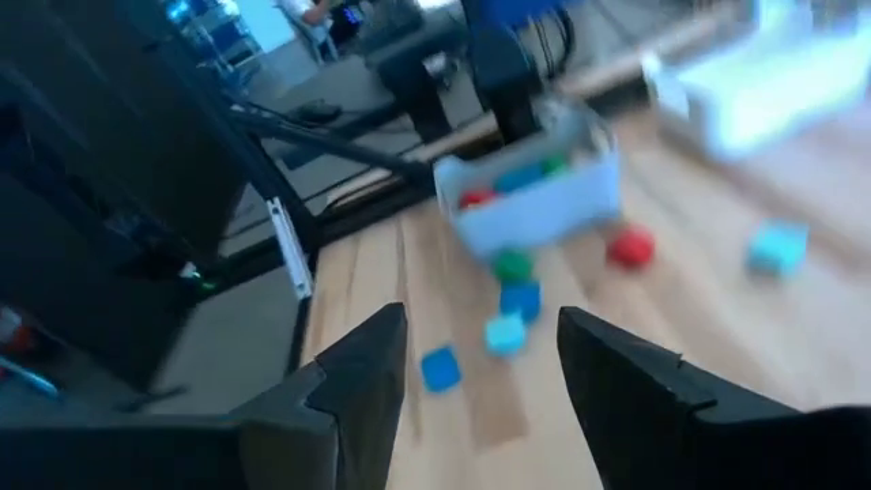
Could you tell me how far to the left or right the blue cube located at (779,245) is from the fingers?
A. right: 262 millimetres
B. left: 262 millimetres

A

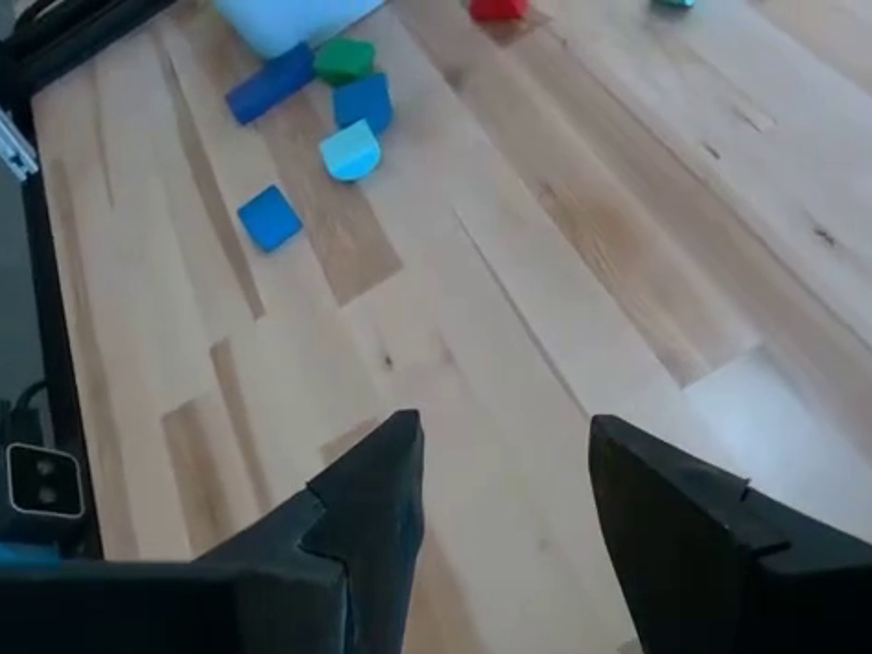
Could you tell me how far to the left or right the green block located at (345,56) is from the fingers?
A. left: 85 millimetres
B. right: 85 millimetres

A

